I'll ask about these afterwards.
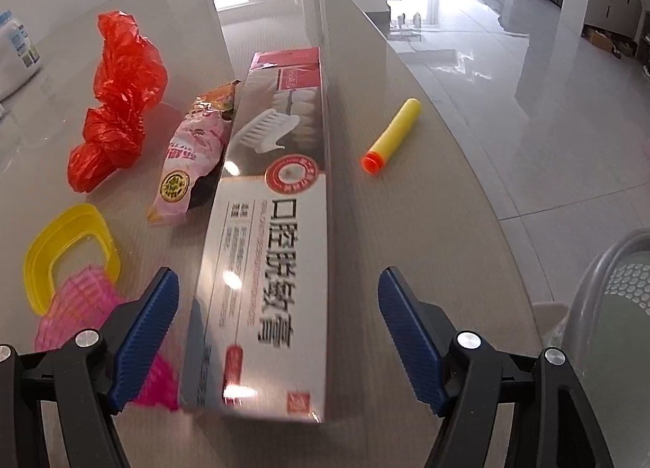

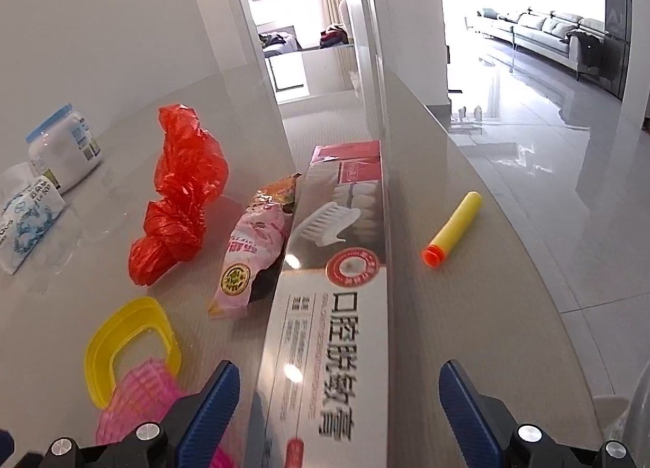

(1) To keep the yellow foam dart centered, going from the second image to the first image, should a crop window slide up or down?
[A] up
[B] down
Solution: [A] up
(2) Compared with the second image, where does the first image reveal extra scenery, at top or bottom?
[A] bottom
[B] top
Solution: [A] bottom
